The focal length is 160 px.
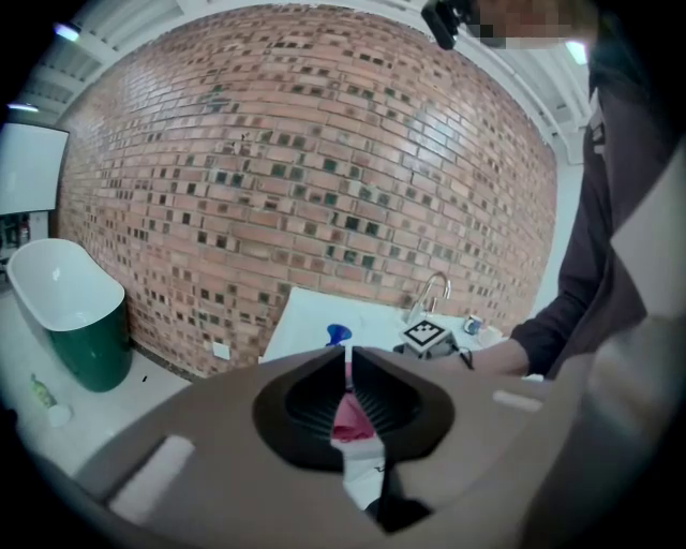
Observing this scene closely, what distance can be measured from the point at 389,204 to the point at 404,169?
0.15 metres

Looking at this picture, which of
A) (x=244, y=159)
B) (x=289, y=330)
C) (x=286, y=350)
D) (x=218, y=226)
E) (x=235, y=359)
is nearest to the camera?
(x=286, y=350)

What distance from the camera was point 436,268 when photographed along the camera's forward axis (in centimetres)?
67.3

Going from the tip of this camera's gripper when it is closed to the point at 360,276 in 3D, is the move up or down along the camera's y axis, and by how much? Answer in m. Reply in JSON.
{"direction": "up", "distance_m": 0.035}

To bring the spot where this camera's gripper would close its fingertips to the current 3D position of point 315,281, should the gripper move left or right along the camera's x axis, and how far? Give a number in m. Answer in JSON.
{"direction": "left", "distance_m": 0.121}

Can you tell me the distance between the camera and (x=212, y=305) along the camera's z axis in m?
0.60

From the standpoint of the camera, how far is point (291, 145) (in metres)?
0.48

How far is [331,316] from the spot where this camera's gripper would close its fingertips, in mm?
480

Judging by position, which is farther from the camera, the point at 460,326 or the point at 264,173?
the point at 460,326

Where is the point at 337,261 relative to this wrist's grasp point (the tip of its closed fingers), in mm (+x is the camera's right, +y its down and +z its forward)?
(-36, -93, 503)

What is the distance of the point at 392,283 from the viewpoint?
666 mm

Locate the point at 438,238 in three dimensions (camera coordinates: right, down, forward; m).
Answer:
(0.410, -0.143, 0.637)

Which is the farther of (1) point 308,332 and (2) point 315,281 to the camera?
(2) point 315,281

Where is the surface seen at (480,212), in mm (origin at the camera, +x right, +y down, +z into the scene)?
(667, -288, 628)

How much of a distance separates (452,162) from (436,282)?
55.2 cm

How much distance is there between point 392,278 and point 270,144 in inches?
27.93

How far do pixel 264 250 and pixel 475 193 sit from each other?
96.9 cm

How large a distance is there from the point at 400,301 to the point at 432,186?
1.693ft

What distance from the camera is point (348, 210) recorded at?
56.9 cm

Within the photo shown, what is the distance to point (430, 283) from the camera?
590 mm

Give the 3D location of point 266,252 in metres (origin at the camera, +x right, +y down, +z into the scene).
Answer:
(-0.295, -0.072, 0.573)

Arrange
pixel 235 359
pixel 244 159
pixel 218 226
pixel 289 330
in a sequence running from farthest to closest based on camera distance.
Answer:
pixel 235 359
pixel 218 226
pixel 244 159
pixel 289 330

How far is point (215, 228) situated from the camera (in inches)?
20.70

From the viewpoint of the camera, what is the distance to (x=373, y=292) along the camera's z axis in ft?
2.18

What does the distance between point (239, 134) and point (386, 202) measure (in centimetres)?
63.1

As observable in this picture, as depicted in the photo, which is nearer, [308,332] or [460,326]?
[308,332]

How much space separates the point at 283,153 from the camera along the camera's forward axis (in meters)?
0.49
